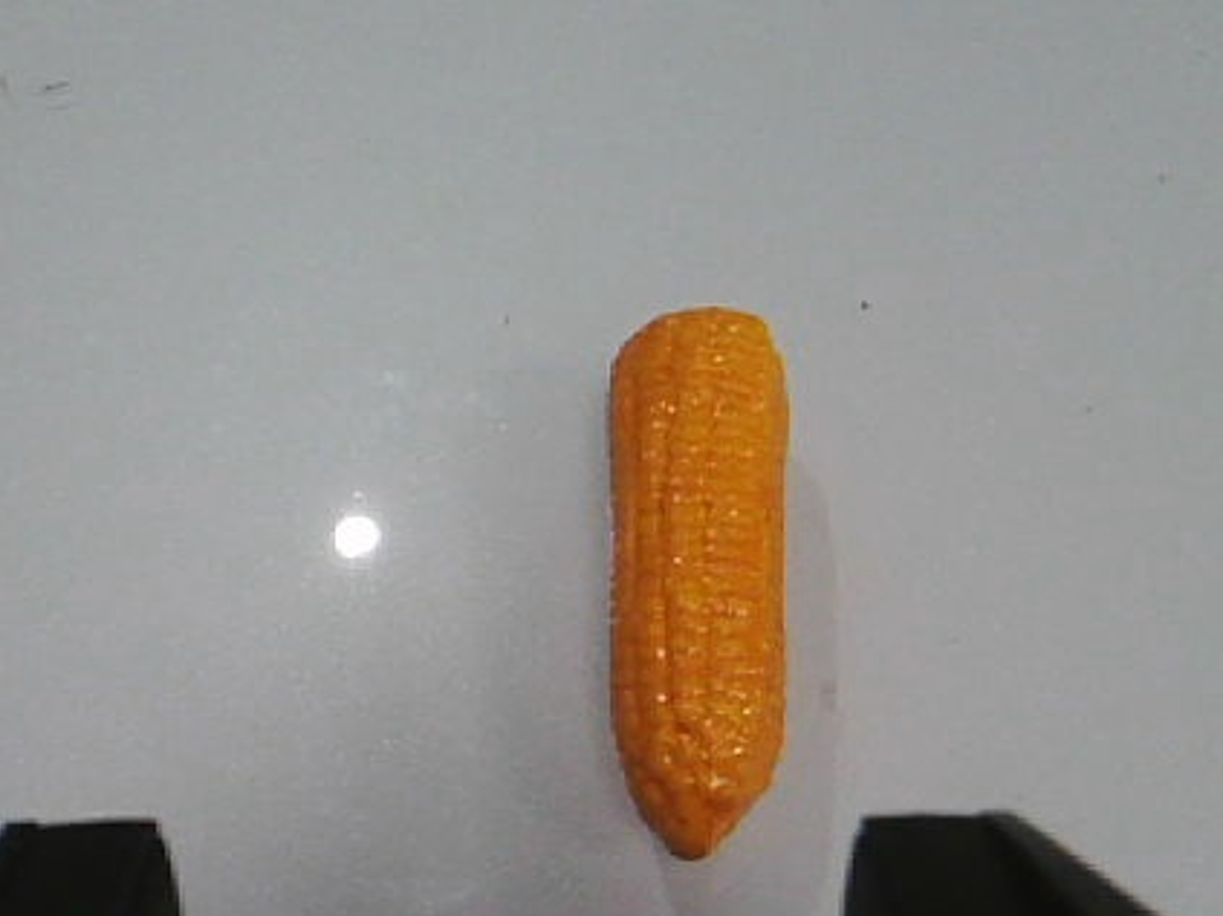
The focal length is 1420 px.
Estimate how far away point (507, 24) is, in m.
0.471
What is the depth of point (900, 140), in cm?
42.5
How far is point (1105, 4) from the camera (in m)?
0.444
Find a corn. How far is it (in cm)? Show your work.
Pixel: (701, 397)
Endpoints: (699, 310), (699, 856)
Span in the image = 856 - 310 = 546 px
Real span ≈ 13.1 cm
Depth = focal length * real span / span in the image = 1420 * 13.1 / 546 = 34.1 cm
